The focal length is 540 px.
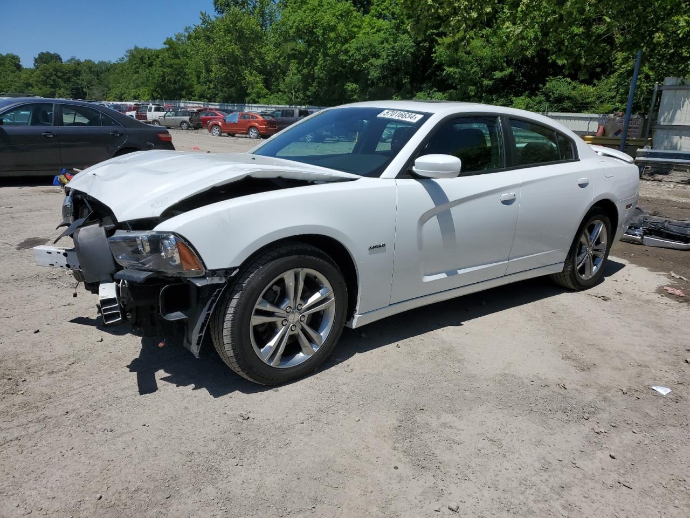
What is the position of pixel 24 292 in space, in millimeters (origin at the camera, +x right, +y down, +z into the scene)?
(-2755, 285, 4652)

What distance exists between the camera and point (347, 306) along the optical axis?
3.55m

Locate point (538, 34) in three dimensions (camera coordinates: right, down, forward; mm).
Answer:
(4710, -5444, 13156)

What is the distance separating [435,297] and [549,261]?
1.43 m

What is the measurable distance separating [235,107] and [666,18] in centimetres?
5021

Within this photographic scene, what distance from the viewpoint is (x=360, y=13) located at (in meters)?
48.5

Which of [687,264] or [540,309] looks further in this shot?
[687,264]

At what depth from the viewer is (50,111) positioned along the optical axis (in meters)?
9.70

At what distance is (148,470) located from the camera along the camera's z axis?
2.52 meters

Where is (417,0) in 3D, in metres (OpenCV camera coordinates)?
(1.88, -6.70, 14.02)

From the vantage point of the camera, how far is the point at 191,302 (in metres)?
2.98

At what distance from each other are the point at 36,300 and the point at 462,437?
360cm

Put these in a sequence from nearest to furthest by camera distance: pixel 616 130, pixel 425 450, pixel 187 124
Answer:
pixel 425 450, pixel 616 130, pixel 187 124

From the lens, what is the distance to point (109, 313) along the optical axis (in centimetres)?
291

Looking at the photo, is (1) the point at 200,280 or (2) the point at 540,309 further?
(2) the point at 540,309

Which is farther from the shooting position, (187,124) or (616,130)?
(187,124)

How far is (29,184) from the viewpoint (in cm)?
1050

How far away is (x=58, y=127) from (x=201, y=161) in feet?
24.8

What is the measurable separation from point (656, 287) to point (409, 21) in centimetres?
1357

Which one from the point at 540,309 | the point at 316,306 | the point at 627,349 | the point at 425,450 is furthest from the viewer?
the point at 540,309

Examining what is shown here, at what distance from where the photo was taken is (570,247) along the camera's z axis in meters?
4.94

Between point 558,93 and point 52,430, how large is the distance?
2972cm

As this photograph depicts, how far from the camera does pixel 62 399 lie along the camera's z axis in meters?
3.06
